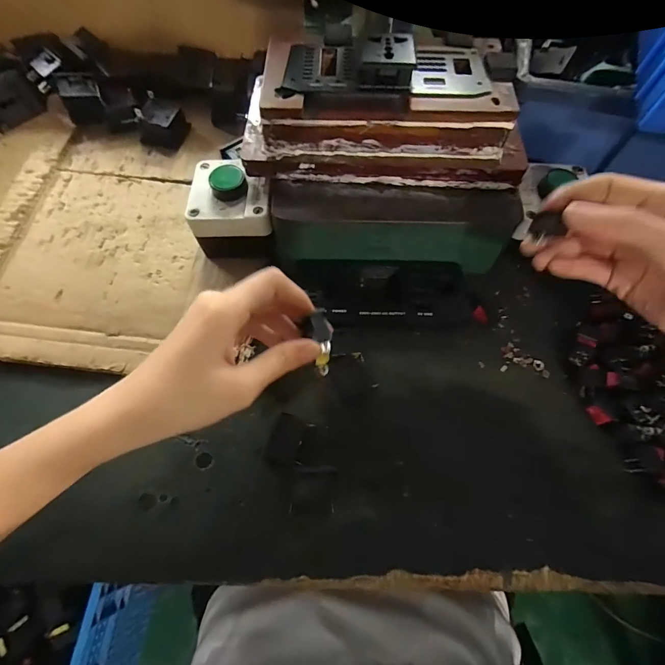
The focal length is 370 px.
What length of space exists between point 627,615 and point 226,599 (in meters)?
0.95

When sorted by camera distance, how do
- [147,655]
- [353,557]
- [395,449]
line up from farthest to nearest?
[147,655]
[395,449]
[353,557]

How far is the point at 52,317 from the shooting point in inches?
12.13

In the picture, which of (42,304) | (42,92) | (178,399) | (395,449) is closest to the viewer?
(178,399)

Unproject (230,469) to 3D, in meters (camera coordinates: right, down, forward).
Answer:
(-0.073, 0.098, 0.268)

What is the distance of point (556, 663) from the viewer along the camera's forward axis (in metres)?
0.78

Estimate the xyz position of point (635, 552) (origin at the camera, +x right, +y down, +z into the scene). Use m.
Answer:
(0.203, 0.147, 0.250)

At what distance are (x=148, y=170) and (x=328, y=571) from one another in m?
0.40

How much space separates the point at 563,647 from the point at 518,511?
2.725 feet

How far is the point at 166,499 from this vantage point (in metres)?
0.26

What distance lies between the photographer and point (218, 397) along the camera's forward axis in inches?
7.88

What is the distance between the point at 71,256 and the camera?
333 millimetres

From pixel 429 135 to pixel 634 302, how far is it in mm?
173

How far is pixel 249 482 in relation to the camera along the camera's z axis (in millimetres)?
261

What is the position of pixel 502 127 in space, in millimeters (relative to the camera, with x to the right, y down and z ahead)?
(118, -142, 258)

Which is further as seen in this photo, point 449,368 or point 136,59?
point 136,59

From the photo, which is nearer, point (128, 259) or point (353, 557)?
point (353, 557)

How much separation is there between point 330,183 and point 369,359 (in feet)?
0.47

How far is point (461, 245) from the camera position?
12.02 inches

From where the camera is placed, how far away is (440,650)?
0.30 m

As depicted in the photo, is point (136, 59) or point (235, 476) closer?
point (235, 476)

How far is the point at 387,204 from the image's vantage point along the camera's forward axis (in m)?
0.29

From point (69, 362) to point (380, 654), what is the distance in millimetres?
336
